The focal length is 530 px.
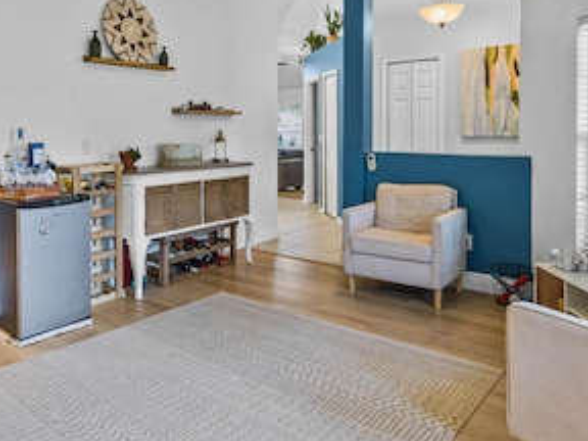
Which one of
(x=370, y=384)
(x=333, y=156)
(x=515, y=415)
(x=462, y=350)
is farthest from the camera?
(x=333, y=156)

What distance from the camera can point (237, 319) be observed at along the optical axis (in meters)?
3.63

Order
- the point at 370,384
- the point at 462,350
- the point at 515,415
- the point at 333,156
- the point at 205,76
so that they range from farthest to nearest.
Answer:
the point at 333,156
the point at 205,76
the point at 462,350
the point at 370,384
the point at 515,415

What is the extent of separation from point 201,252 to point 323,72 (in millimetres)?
4570

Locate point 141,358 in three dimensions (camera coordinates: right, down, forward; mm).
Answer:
(-864, 750, 2966)

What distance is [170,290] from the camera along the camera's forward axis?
417 centimetres

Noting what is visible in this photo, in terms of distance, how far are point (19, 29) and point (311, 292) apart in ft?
9.45

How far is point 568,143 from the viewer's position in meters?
4.11

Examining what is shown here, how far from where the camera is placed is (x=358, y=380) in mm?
2907

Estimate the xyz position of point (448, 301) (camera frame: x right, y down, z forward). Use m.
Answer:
(1.09, 0.56, 4.28)

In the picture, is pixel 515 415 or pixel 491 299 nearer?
pixel 515 415

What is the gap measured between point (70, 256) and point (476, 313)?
2.80 metres

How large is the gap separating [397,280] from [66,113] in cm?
269

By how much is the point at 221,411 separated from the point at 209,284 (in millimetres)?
1940

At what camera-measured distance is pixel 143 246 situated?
12.8 ft

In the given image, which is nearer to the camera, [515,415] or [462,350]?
[515,415]

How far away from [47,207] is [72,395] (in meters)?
1.14

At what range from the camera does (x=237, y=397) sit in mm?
2641

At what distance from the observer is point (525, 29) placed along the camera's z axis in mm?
4240

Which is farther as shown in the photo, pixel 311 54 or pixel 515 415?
pixel 311 54

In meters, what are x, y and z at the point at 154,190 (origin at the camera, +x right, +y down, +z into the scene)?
(-1.08, -0.23, 3.91)

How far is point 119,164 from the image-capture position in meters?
3.72

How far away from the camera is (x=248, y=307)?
3.88 m
